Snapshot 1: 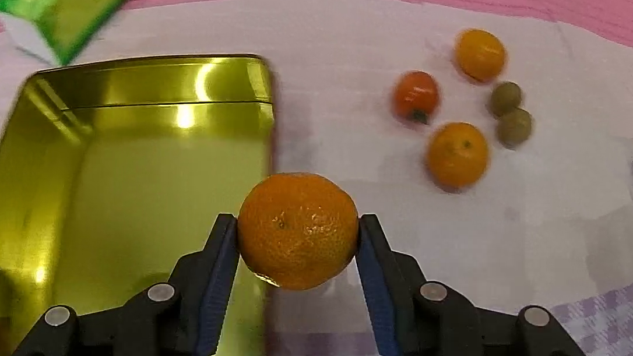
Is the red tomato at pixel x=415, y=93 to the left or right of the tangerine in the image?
right
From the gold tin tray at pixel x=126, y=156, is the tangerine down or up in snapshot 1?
down
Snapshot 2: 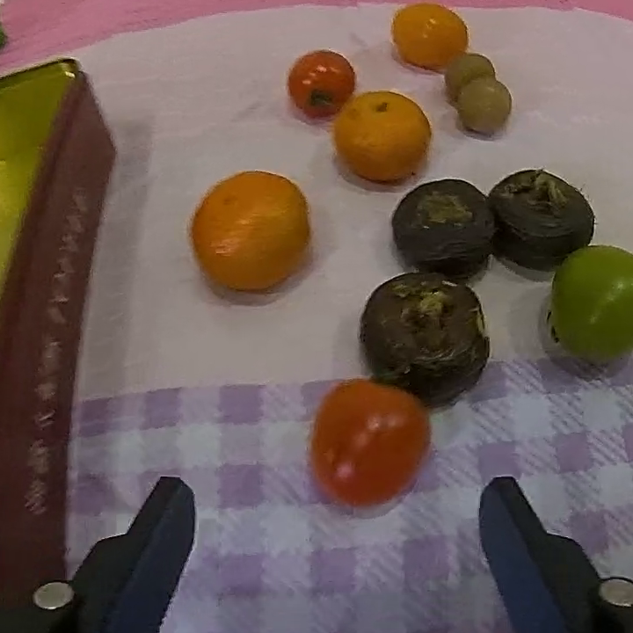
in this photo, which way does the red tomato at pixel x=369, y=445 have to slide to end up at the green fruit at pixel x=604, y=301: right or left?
right
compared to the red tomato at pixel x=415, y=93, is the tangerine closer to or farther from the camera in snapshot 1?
closer
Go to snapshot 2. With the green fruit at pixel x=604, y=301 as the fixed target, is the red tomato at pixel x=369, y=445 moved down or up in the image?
up
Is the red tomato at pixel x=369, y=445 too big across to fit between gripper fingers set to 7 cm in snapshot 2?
no
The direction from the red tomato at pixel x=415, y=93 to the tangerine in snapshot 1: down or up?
down
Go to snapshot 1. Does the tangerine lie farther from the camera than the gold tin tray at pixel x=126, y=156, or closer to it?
closer
